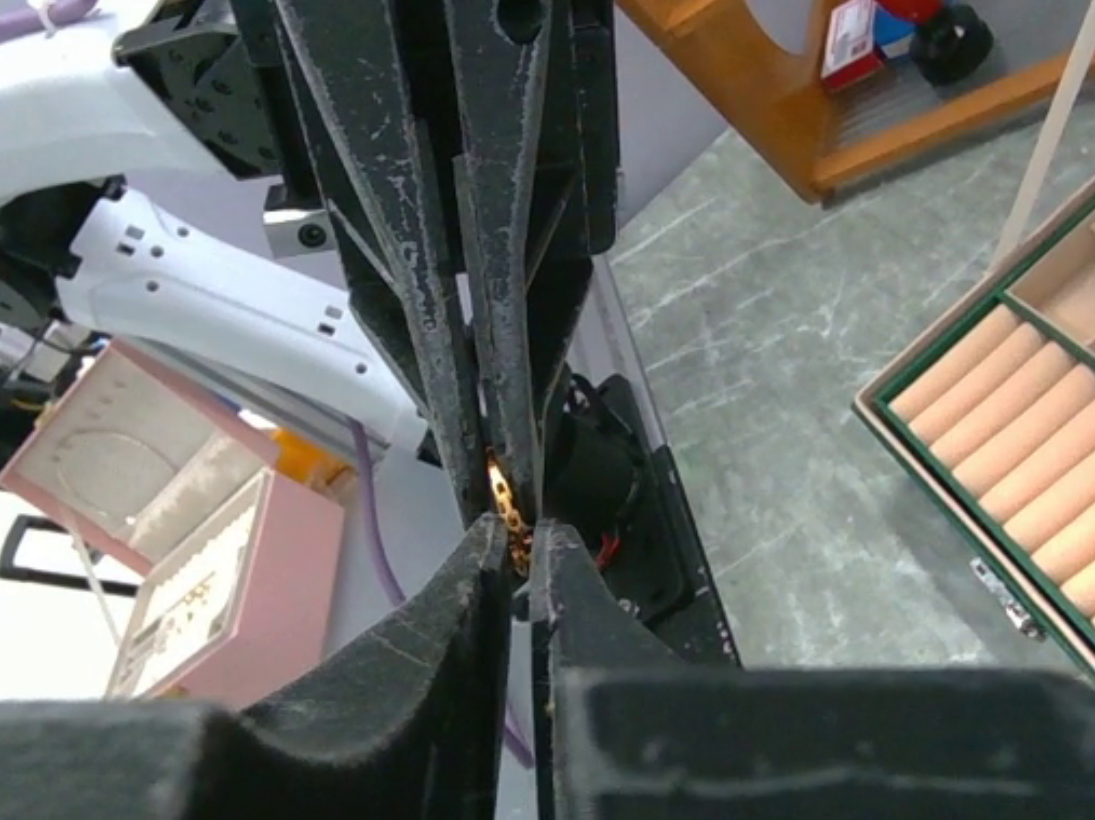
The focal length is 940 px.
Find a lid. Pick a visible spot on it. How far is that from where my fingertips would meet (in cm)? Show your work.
Where the fingertips would meet: at (527, 536), depth ≈ 14.9 cm
Lid: at (143, 454), depth ≈ 86.8 cm
Forward = object depth - fingertip depth = 86.8 - 14.9 = 71.9 cm
Right of the fingertips ≈ -38.4 cm
Down from the fingertips ≈ 1.5 cm
Total distance = √(forward² + right² + down²) = √(71.9² + (-38.4)² + 1.5²) = 81.5 cm
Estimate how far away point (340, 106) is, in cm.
14.8
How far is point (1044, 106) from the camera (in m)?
0.493
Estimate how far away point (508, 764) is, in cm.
53.9
